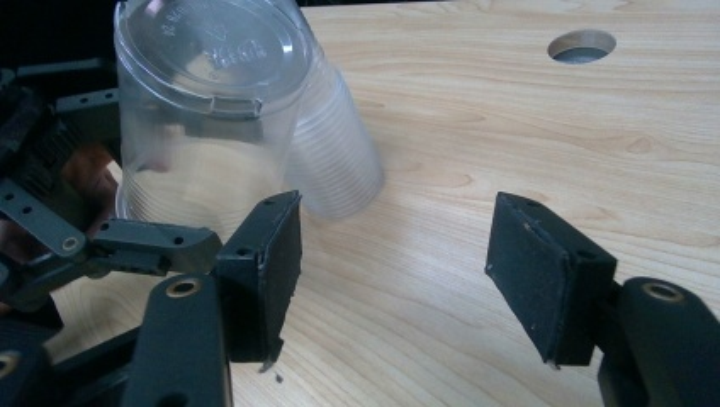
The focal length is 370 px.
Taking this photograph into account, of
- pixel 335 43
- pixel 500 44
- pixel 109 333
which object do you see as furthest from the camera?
pixel 335 43

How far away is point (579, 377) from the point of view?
0.562 feet

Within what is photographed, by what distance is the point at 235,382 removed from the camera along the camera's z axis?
0.745 feet

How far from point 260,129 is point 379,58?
0.34 m

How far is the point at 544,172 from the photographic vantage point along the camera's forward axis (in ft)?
0.81

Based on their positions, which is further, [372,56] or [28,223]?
[372,56]

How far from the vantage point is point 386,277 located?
238 mm

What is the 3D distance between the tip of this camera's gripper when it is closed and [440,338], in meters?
0.12

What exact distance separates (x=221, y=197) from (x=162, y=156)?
0.077ft

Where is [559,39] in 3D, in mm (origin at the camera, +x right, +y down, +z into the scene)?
(181, -147, 331)

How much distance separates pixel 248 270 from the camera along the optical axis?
0.230 feet

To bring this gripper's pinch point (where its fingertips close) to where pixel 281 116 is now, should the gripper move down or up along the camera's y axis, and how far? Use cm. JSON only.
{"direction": "up", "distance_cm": 3.0}

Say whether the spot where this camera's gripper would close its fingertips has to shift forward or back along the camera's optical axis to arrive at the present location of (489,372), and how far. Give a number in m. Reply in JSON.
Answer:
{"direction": "forward", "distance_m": 0.072}

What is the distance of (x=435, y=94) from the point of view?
33.8 cm

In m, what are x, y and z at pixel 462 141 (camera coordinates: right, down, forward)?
(0.081, -0.048, 0.290)

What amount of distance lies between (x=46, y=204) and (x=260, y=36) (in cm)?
12.6

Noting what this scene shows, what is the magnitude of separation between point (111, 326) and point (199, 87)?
0.28 m

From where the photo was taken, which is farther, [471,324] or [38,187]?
[471,324]

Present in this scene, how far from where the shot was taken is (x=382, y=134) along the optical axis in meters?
0.33

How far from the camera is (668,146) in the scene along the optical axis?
0.749 feet

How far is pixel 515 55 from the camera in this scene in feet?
1.10

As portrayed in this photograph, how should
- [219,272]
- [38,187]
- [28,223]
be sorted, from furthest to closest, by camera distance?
[38,187] → [28,223] → [219,272]

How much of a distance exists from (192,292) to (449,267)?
0.18 meters

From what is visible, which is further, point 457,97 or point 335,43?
point 335,43

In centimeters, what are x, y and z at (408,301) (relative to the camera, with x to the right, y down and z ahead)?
(3.0, 6.0, 22.3)

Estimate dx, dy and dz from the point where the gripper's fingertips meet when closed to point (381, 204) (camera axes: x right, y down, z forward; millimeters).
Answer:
(8, -5, 165)
